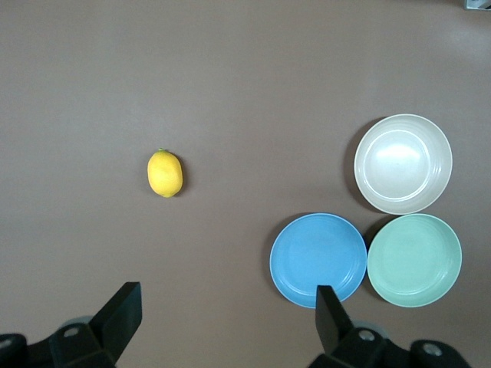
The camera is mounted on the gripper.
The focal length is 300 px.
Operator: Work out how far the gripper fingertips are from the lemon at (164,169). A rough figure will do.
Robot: About 397 mm
